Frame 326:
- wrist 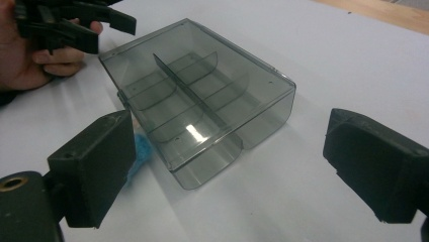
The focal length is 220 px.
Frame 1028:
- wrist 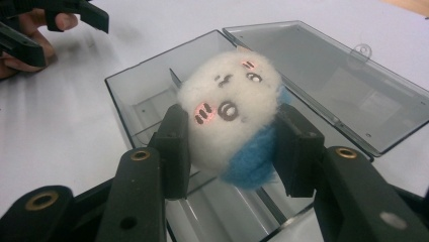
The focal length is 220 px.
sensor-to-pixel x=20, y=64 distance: 0.265 m
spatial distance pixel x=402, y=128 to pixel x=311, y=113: 0.095 m
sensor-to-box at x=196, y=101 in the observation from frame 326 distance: 0.246 m
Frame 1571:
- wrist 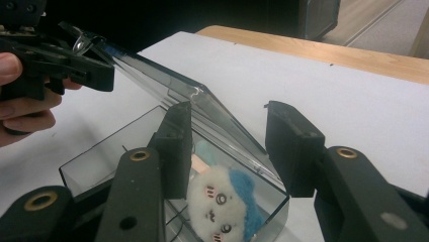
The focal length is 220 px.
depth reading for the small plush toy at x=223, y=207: 0.156 m
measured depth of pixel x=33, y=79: 0.199 m
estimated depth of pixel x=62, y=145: 0.315 m
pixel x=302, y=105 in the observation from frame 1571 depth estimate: 0.280 m
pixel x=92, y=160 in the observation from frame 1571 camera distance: 0.232 m
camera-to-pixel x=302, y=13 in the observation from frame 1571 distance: 1.340 m
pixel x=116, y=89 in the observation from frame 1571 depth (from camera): 0.412 m
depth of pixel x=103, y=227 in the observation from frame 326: 0.178 m
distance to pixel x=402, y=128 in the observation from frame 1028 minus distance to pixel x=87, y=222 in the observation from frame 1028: 0.126 m
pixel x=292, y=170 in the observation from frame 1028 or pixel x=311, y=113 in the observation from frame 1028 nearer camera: Pixel x=292, y=170 in the observation from frame 1028
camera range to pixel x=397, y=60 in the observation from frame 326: 0.250 m
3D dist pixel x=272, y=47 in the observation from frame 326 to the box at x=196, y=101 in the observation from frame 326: 0.139 m
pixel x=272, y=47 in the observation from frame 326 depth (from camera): 0.301 m
